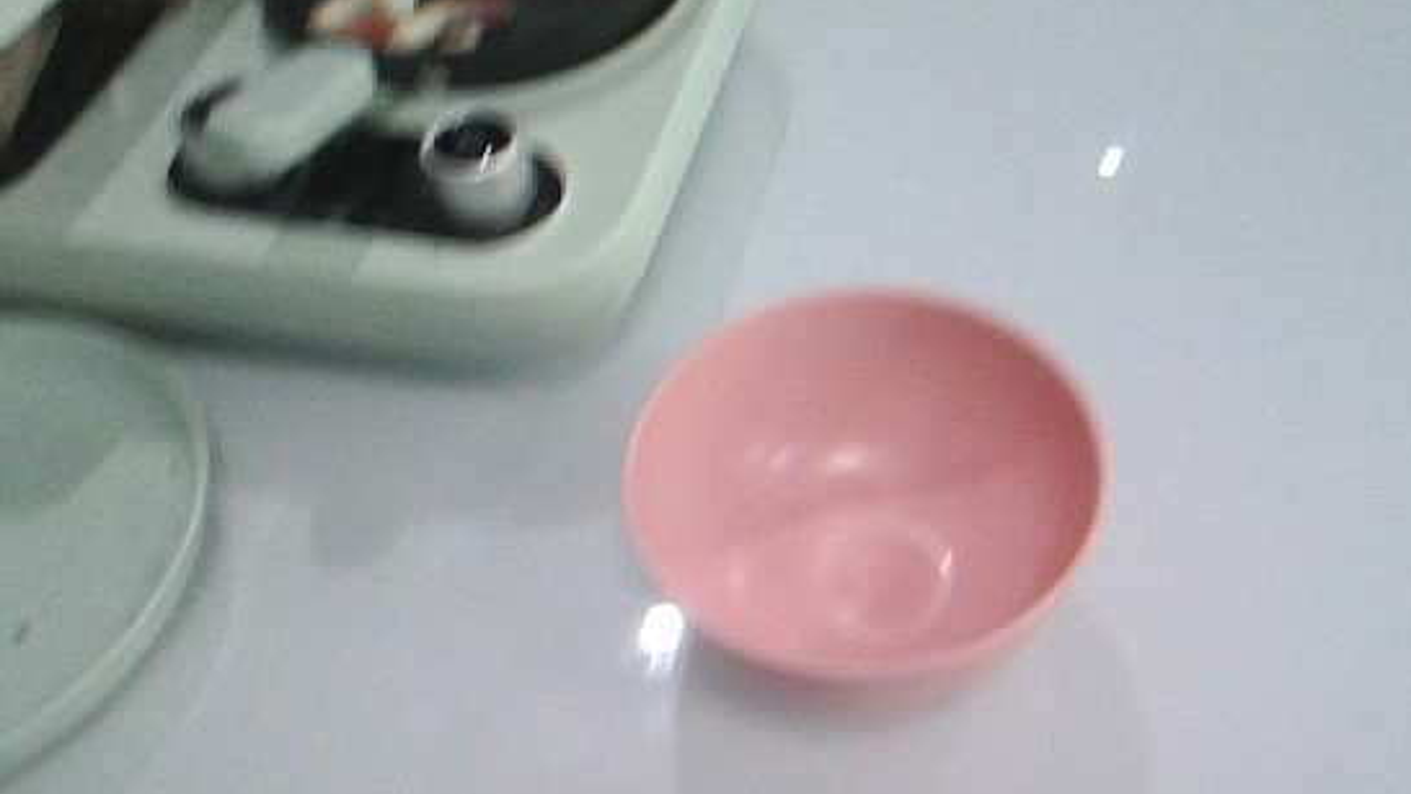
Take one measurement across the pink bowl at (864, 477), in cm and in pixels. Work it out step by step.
Real size ≈ 13.4 cm
Edges: (624, 484), (1102, 484)
Apparent size = 1102 - 624 = 478 px
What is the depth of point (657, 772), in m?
0.37
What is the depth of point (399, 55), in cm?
44.4
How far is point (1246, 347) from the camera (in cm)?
45.9
